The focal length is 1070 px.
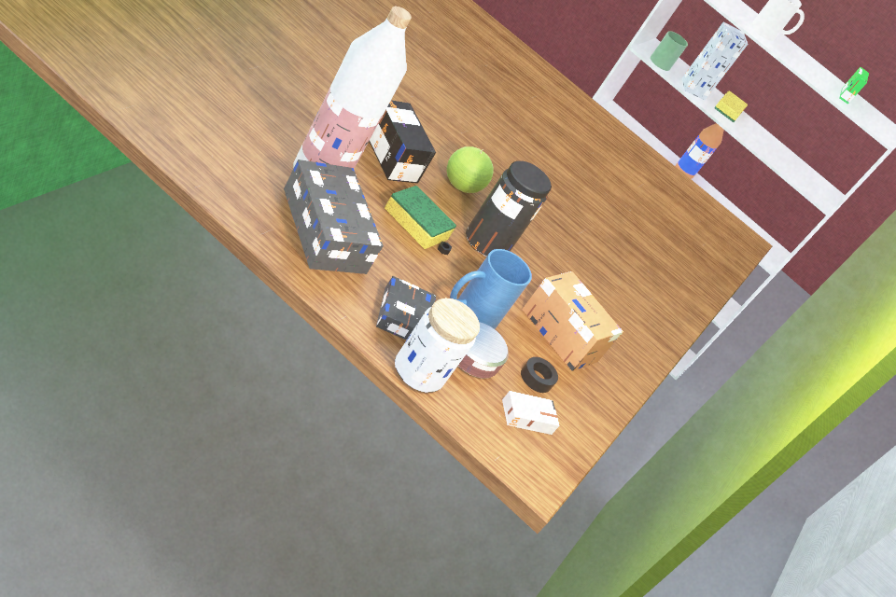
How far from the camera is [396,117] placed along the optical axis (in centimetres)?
176.8

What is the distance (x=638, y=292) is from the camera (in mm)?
1880

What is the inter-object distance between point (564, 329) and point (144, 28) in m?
0.84

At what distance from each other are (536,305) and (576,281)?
0.07 meters

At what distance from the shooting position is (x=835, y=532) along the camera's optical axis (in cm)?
271.8

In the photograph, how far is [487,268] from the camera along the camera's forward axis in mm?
1545

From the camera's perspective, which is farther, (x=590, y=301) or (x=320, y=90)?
(x=320, y=90)

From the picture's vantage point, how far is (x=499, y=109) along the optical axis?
6.893 ft

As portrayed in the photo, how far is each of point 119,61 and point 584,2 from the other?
9.245ft

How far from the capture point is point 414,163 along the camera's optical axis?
1753 mm

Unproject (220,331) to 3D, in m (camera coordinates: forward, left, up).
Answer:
(2.534, 0.540, -0.079)

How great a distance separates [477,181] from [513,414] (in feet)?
1.58

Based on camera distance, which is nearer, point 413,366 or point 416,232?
point 413,366

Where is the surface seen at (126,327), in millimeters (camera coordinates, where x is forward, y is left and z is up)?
(2410, 727, -66)

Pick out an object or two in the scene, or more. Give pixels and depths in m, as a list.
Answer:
- box (530, 412): 1.494 m

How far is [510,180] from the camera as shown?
1657 millimetres

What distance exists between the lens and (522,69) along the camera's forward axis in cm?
226.7

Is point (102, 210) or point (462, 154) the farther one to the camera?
point (102, 210)
